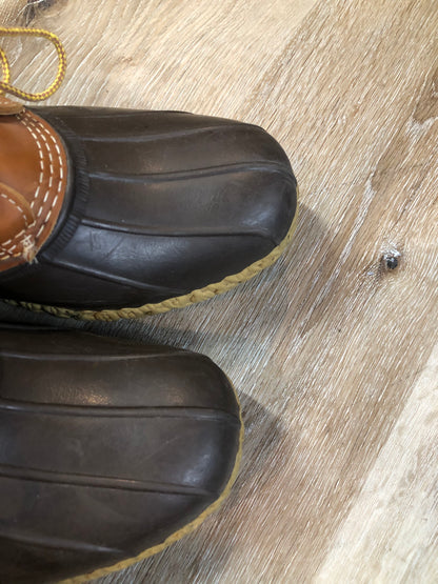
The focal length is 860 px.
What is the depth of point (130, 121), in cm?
43.0
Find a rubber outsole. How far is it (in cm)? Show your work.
Location: (171, 301)
Opposite edges: (4, 301), (289, 242)
Span in the image = √((289 − 4)² + (301 − 242)²) = 291 px
Physical span ≈ 15.0 cm
Depth = focal length × physical span / span in the image = 860 × 15.0 / 291 = 44.3 cm
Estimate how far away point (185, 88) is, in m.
0.490
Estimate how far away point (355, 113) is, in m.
0.487
